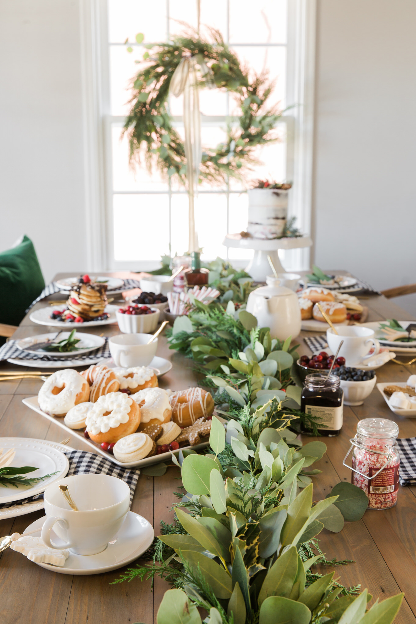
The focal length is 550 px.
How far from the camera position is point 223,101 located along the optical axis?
3326mm

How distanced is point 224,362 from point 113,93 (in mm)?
2641

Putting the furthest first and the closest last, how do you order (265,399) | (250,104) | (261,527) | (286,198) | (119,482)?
(250,104) → (286,198) → (265,399) → (119,482) → (261,527)

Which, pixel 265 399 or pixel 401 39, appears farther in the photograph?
pixel 401 39

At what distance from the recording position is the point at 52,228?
3.38m

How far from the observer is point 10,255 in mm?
2439

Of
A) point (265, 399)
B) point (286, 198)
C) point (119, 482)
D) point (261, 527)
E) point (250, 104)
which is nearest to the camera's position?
point (261, 527)

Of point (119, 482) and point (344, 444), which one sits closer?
point (119, 482)

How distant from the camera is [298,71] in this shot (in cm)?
327

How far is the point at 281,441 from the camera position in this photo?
0.72 metres

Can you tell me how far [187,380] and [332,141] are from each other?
252 cm

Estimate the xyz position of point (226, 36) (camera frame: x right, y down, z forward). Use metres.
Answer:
(0.11, -1.65, 3.28)

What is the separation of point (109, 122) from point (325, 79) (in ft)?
4.35

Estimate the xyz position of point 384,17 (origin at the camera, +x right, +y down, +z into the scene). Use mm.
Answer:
(1016, -1699, 3162)

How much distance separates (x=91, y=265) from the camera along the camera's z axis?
3416 millimetres

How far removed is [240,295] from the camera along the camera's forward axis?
1769 mm

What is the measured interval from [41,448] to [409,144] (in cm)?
314

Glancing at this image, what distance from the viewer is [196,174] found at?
314cm

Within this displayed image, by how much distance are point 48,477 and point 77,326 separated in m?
0.95

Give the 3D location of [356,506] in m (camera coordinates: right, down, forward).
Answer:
(0.19, 0.25, 0.70)

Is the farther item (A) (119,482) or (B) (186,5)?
(B) (186,5)

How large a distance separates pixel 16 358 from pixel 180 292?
555 mm

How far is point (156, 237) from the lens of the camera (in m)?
3.50
